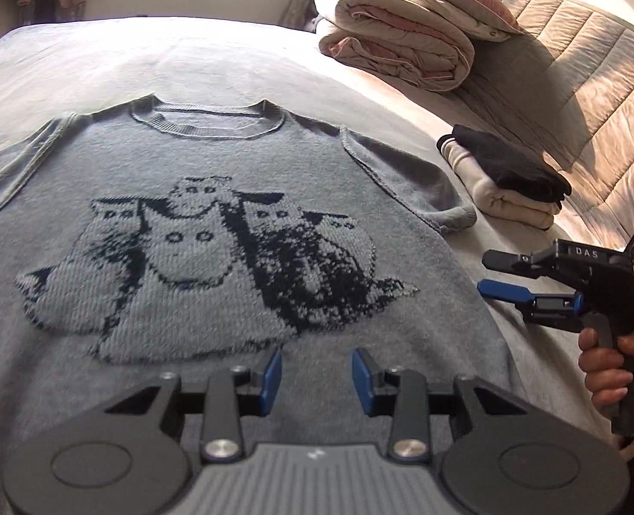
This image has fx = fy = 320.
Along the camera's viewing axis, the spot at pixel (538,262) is 21.4 cm out.
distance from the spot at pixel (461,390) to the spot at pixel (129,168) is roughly 29.0 cm
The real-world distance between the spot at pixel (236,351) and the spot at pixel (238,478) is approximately 12.5 cm.
